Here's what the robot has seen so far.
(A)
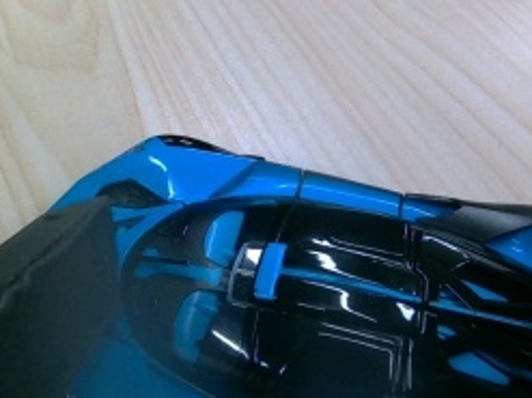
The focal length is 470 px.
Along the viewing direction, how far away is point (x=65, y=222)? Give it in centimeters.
7.6
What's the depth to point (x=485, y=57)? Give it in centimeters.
16.2
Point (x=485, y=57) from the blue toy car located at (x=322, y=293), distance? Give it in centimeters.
12.1
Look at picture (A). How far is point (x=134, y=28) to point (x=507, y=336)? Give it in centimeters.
15.9
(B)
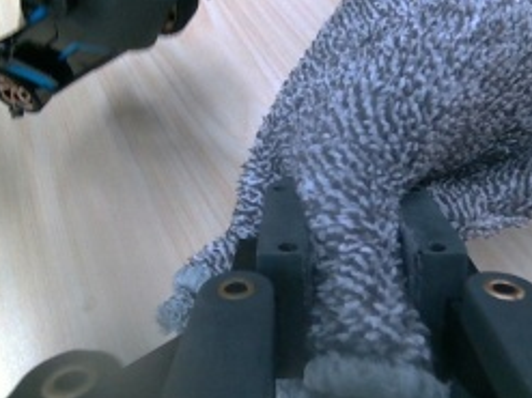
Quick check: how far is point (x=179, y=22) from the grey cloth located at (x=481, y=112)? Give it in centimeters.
7.6
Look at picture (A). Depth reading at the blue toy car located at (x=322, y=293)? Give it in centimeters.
9.0
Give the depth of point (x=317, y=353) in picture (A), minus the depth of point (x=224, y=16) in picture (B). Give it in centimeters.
-18.3
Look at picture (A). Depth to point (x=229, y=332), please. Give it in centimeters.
9.1
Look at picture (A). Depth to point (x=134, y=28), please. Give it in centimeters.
17.6
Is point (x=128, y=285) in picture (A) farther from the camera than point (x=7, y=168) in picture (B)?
no
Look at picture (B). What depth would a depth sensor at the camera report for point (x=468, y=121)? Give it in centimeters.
8.7
